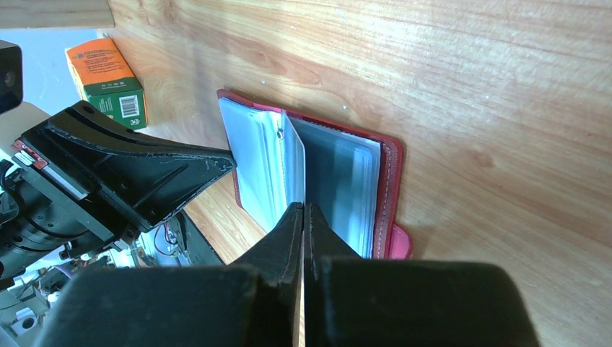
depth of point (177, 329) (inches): 1.2
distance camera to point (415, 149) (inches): 4.8
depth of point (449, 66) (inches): 4.1
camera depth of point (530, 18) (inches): 3.2
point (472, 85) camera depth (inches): 3.9
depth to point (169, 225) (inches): 20.4
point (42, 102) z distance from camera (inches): 24.1
